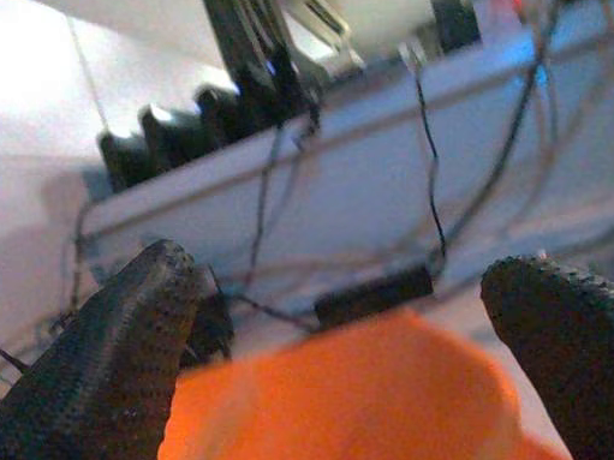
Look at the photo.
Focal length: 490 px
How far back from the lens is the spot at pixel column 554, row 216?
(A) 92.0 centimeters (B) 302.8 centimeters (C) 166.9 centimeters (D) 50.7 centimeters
D
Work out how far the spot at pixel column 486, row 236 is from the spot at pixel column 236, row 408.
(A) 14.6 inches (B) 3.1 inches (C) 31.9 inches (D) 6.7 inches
A
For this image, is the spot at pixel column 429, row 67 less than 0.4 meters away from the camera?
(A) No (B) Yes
A
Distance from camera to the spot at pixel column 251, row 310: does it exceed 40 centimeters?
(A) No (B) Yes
B
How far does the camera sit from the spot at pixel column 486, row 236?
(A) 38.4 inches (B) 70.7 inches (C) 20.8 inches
C
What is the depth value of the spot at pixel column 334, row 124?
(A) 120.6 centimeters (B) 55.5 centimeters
B
